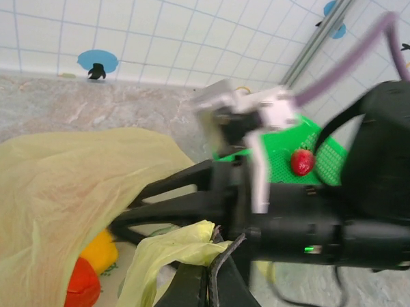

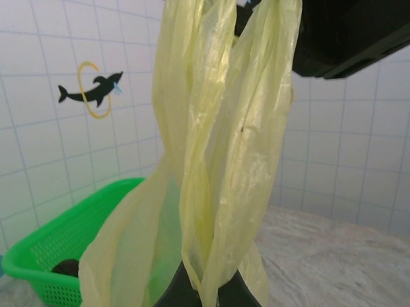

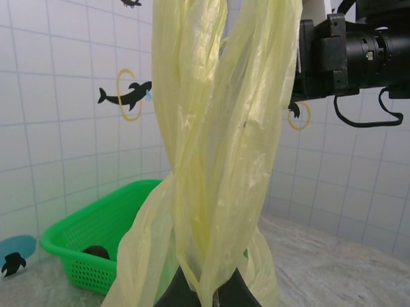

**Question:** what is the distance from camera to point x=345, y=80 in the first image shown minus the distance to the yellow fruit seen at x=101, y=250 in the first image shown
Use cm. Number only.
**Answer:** 49.6

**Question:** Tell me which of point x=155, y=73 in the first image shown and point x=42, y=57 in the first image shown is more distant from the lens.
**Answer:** point x=155, y=73 in the first image shown

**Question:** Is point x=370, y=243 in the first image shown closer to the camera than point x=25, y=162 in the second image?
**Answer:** yes

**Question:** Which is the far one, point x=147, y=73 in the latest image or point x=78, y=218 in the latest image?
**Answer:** point x=147, y=73 in the latest image

